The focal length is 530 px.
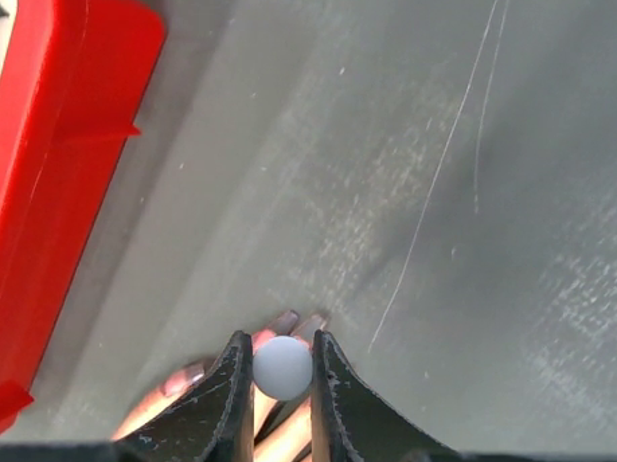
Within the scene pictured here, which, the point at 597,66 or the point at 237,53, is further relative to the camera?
the point at 237,53

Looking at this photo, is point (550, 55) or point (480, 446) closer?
point (550, 55)

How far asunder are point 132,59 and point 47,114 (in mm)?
54

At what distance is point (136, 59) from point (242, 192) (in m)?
0.065

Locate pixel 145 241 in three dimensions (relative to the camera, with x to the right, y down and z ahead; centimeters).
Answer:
(-7.6, 0.5, 24.6)

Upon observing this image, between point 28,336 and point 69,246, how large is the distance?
0.058 metres

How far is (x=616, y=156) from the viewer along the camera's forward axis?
171 millimetres

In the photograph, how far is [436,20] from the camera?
181mm

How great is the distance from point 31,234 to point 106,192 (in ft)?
0.162

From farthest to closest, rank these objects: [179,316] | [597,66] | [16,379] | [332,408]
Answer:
[16,379] > [179,316] > [597,66] > [332,408]

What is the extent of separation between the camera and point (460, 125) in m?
0.186

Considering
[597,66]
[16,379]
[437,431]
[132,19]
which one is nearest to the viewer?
[597,66]

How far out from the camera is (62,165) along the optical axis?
0.196 m

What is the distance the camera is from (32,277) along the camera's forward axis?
0.228 m

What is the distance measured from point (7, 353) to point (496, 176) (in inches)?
9.35

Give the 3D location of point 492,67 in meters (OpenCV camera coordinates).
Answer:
(0.061, -0.054, 0.178)

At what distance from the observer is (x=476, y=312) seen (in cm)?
19.8

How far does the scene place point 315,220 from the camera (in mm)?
213

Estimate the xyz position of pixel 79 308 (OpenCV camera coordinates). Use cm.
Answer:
(-12.0, 4.1, 27.2)

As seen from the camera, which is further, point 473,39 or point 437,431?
point 437,431

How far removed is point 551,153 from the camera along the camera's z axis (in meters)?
0.177

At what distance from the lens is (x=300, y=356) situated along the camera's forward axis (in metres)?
0.140

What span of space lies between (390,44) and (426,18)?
0.014m
